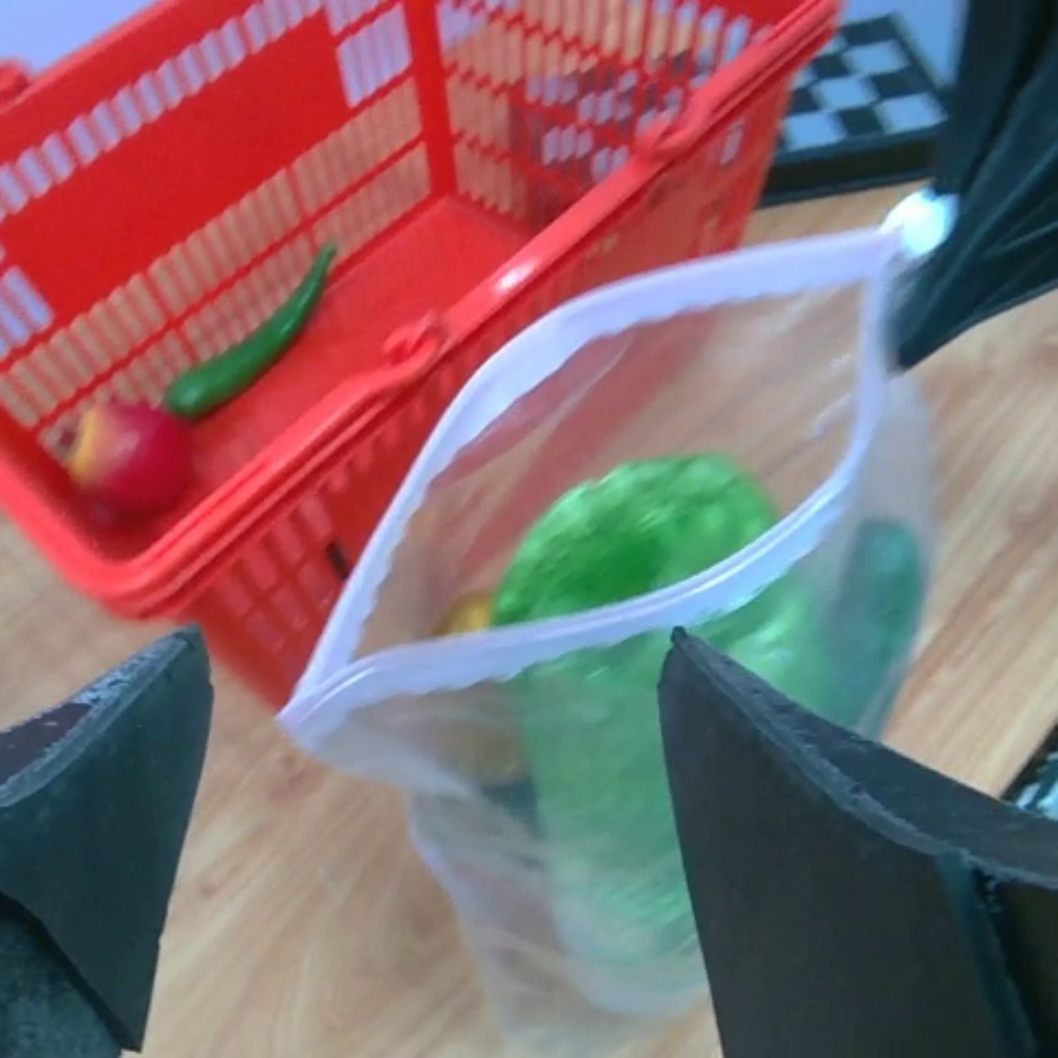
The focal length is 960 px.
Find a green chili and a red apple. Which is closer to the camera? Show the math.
Green chili: pixel (217, 380), depth ≈ 64.5 cm
Red apple: pixel (133, 446), depth ≈ 57.7 cm
Depths: 57.7 < 64.5
Closer: red apple
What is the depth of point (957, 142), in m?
0.273
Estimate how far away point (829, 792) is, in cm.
8.7
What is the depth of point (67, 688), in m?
0.573
